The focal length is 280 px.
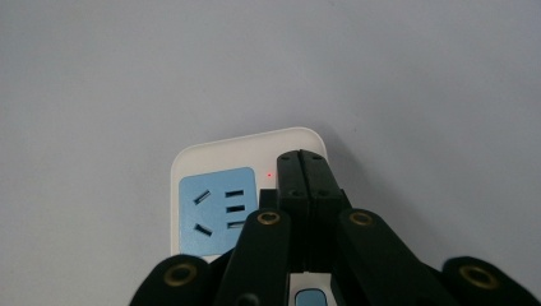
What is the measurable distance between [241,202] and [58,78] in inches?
7.08

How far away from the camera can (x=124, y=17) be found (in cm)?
20.2

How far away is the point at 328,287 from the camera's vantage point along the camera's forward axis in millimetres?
92

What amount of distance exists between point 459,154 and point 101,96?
21.3 centimetres

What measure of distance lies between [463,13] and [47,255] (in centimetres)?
26.9

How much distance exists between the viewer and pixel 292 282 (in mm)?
97

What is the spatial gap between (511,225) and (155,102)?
7.65 inches

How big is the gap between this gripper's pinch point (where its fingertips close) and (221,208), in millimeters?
33

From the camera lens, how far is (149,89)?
0.583 ft

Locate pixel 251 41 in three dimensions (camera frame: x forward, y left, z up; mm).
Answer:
(172, 11, 69)

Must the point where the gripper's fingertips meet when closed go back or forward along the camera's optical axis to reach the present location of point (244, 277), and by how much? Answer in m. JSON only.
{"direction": "back", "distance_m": 0.062}

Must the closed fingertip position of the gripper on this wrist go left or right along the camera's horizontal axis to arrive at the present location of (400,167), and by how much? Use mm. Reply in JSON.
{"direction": "right", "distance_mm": 54}

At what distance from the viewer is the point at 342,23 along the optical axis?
6.40 inches

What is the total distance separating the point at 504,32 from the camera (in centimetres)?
14.1

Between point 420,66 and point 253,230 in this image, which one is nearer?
point 253,230

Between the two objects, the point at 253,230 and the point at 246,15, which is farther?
the point at 246,15

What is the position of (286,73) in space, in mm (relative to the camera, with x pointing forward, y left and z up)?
(161, -10, 46)

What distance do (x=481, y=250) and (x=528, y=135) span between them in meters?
0.057

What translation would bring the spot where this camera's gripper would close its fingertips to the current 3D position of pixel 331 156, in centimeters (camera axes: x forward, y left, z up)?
(3.0, -2.2, 0.5)

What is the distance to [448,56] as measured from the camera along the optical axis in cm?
14.4

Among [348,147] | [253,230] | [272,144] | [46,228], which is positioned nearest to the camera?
[253,230]

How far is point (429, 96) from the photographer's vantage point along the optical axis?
140 millimetres

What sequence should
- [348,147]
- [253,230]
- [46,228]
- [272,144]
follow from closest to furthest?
[253,230], [272,144], [348,147], [46,228]

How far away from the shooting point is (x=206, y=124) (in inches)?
6.36

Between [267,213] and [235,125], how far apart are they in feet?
0.304

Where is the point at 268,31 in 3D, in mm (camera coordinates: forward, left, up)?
(172, 1, 76)

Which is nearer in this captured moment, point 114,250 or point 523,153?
point 523,153
